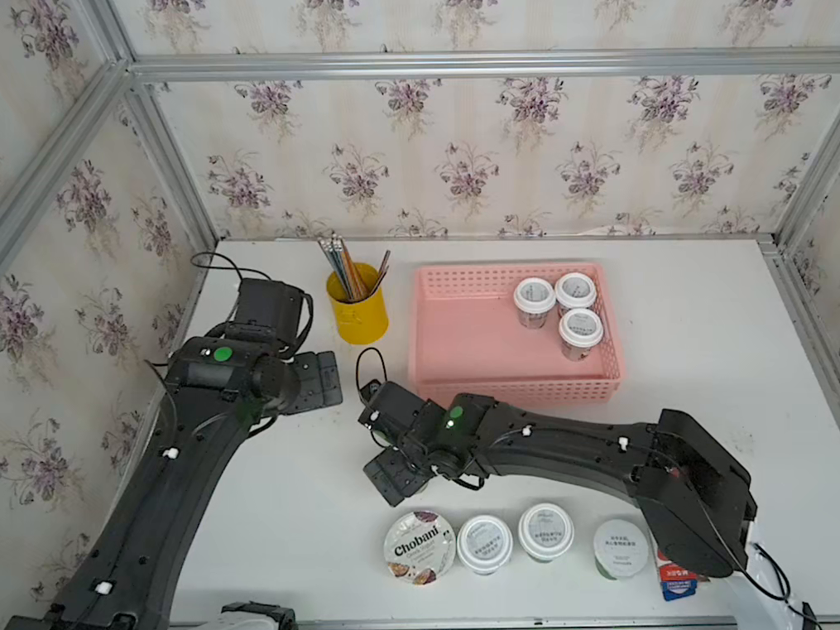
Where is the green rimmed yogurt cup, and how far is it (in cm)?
(619, 549), 78.9 cm
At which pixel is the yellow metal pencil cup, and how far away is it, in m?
(362, 320), 1.013 m
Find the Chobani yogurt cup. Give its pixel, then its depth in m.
(420, 546), 0.799 m
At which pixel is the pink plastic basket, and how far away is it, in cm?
(467, 335), 109.4 cm
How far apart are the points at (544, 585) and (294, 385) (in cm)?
42.9
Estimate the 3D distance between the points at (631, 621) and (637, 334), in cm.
47.0
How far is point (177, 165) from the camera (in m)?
1.090
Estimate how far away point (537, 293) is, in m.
1.062
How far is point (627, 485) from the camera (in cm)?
51.3
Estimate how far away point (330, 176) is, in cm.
115.6
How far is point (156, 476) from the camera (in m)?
0.448
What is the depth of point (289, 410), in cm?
69.1
